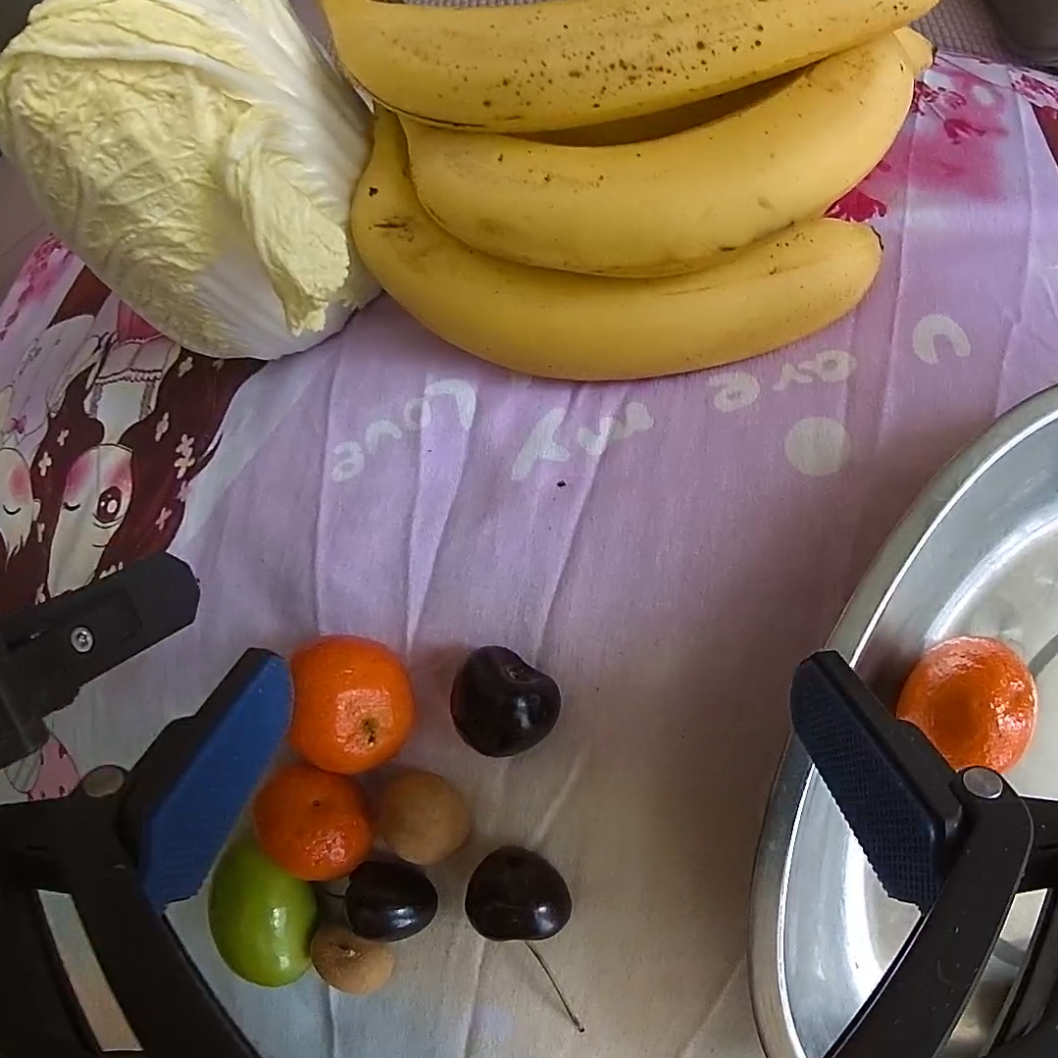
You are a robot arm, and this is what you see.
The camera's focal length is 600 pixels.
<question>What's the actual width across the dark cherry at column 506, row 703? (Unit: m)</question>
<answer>0.028</answer>
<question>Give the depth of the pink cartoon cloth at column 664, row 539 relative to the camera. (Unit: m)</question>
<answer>0.165</answer>
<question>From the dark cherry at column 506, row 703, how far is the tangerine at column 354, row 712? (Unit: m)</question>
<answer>0.041</answer>
